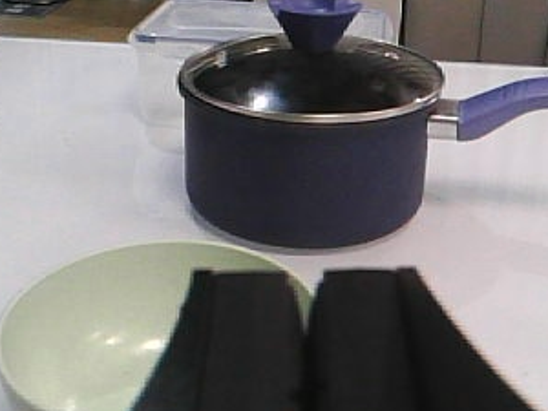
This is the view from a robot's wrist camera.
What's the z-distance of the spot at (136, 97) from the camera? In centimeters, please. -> 79.6
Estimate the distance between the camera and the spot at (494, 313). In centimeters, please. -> 50.4
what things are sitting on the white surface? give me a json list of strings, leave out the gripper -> ["dark blue pot with a glass lid", "pale green bowl", "clear plastic container"]
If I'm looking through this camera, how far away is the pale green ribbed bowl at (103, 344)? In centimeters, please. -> 47.4
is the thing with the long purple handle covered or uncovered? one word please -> covered
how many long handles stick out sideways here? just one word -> one
